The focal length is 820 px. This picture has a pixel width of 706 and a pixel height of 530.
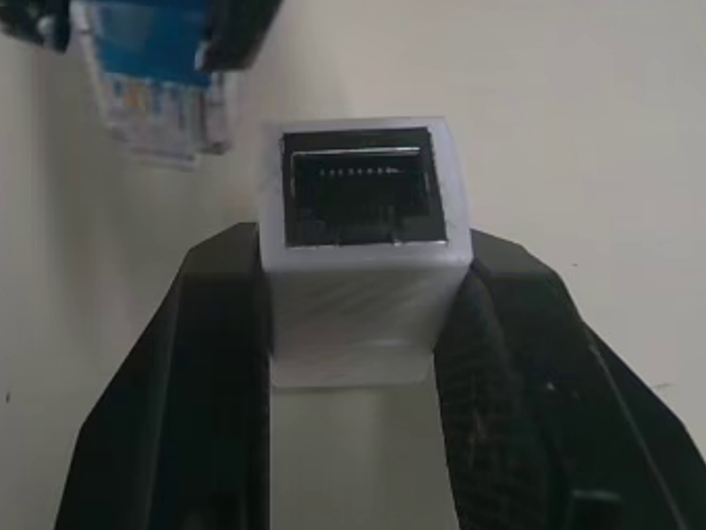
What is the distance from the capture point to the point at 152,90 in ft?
0.22

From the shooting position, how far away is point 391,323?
0.09m

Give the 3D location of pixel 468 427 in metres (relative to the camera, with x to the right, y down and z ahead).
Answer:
(0.011, 0.015, 0.082)

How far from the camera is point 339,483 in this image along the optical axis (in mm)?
102

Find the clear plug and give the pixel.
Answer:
(158,100)

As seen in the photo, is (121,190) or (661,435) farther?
(121,190)

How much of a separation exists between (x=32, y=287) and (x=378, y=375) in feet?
0.16

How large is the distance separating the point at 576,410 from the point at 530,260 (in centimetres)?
2.0

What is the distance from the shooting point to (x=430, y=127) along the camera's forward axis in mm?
86

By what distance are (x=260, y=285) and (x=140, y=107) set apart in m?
0.02

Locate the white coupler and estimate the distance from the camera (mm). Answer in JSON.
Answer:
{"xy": [362, 231], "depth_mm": 81}

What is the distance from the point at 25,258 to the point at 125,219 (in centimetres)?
1.5

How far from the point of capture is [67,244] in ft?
0.36

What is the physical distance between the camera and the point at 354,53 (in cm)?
12.4

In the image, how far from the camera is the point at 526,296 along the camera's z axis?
0.253 feet

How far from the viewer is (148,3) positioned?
6.0cm

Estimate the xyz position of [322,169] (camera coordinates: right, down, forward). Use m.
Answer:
(-0.003, -0.010, 0.084)
